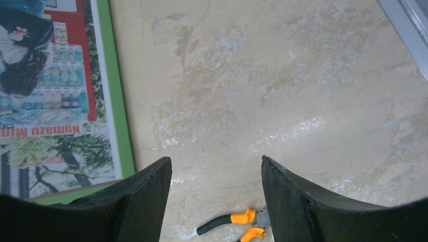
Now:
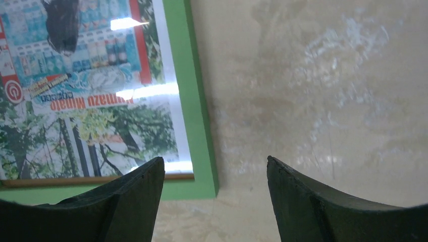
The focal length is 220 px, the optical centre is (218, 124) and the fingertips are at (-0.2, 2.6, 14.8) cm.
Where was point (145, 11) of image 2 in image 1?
[96, 83]
